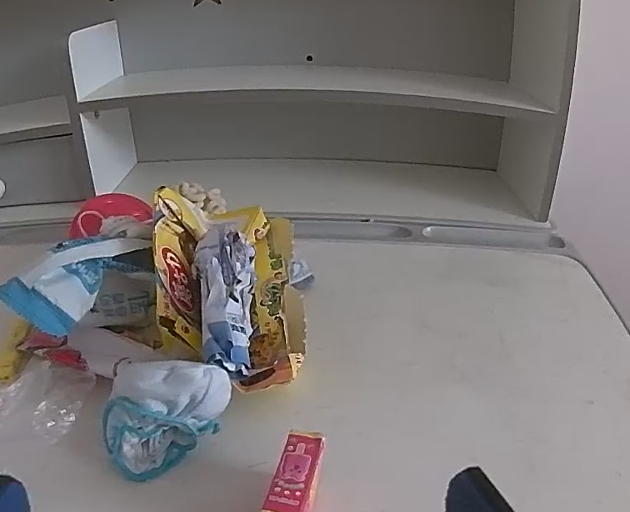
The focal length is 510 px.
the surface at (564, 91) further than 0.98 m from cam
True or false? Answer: false
